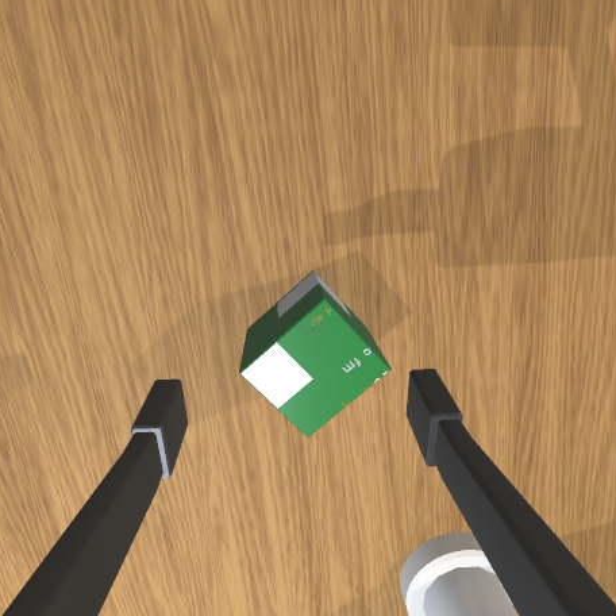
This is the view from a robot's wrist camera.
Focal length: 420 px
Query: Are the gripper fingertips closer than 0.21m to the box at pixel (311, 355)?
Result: yes
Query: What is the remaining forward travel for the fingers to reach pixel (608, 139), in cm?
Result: Still 17.2cm.
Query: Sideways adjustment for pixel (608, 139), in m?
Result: Best guess: 0.199m to the right.
